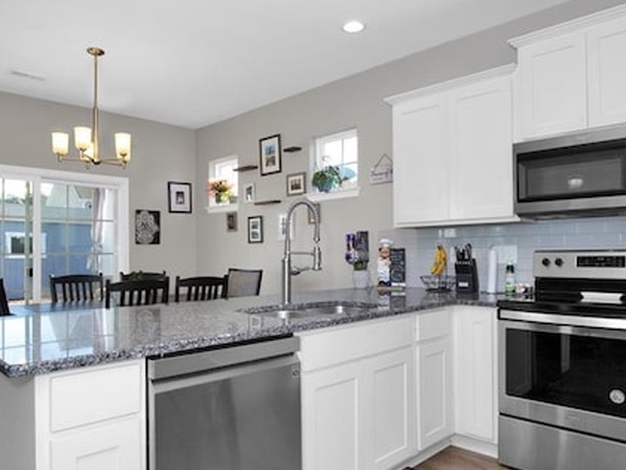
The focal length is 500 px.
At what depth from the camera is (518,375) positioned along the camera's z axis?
253 centimetres

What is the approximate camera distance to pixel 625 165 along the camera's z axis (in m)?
2.42

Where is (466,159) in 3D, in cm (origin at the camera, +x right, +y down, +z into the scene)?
(95, -46, 310)

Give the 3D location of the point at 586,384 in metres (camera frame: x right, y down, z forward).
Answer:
(1.29, 0.71, 2.31)

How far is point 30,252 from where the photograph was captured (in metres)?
4.88

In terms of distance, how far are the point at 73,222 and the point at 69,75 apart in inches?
62.9

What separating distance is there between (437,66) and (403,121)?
2.08ft

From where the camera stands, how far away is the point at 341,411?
2063 mm

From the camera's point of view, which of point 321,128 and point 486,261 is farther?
point 321,128

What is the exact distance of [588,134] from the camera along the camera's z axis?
2.55 m

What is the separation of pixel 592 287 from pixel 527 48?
4.50 ft

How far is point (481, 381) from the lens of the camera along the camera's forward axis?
2702 millimetres

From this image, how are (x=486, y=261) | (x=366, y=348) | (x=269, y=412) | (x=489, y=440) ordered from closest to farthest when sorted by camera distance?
(x=269, y=412)
(x=366, y=348)
(x=489, y=440)
(x=486, y=261)

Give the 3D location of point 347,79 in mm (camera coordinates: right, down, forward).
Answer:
(293, -1318, 4321)

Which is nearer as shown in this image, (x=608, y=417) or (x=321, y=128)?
(x=608, y=417)

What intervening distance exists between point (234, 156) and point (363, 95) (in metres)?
1.88

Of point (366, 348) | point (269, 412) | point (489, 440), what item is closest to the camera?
point (269, 412)

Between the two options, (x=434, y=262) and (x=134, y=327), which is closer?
(x=134, y=327)

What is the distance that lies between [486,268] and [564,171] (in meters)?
0.86

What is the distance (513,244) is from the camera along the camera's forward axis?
319 centimetres

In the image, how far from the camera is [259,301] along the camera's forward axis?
2686 mm

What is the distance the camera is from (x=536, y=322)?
2459 millimetres

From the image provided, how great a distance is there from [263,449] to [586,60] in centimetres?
245
